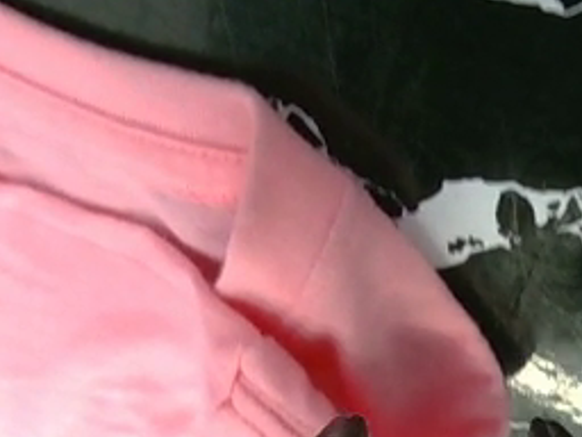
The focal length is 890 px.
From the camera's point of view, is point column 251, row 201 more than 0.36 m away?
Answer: No.
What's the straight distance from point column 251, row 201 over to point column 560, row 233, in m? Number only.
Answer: 0.052
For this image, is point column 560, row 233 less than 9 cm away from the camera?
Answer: No.
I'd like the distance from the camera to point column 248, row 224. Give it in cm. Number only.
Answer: 15.2
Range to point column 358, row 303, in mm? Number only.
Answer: 156
